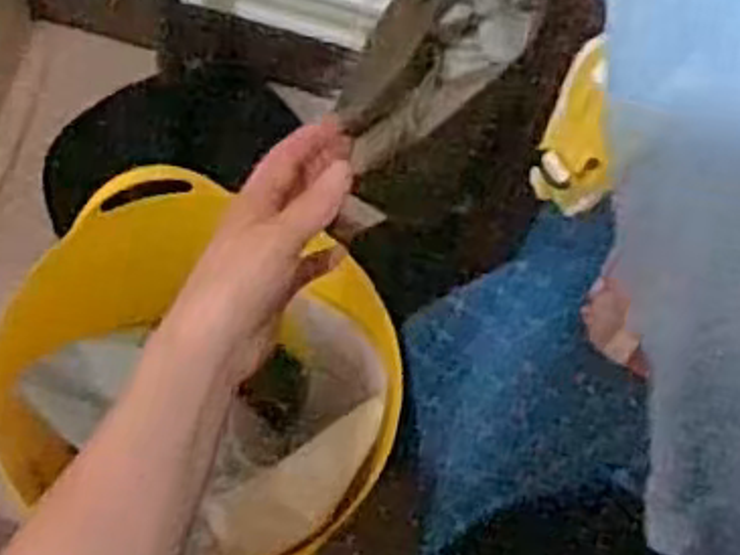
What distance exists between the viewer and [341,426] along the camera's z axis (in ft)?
4.220

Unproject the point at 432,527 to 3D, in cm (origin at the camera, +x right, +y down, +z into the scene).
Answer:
(6.2, 25.2, 122.8)

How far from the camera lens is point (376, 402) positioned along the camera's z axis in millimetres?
1247

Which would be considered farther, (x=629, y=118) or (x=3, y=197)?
(x=3, y=197)

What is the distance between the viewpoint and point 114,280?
4.167 feet

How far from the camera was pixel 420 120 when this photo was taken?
1.178 metres

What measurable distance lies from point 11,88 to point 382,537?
86.0 centimetres

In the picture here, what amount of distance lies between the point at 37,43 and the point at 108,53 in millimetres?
112

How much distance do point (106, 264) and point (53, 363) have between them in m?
0.121

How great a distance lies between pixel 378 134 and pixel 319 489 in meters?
0.374

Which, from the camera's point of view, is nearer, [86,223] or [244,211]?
[244,211]

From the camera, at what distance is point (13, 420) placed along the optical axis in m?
1.197

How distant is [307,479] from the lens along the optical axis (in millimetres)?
1269

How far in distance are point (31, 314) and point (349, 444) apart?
0.356 m

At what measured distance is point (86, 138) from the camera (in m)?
1.673

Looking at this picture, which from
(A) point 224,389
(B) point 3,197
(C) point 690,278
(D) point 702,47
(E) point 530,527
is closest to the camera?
(D) point 702,47

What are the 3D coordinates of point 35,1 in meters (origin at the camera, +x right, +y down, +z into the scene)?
(-0.461, -0.381, 1.653)

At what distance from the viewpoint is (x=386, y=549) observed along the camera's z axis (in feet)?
4.098

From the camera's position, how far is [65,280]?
1.257 metres

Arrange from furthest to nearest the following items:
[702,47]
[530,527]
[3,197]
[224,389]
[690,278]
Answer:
[3,197]
[530,527]
[224,389]
[690,278]
[702,47]

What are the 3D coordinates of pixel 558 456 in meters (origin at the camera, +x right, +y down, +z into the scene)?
(0.181, 0.174, 1.190)

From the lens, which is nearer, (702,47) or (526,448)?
(702,47)

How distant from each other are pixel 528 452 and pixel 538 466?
0.017 metres
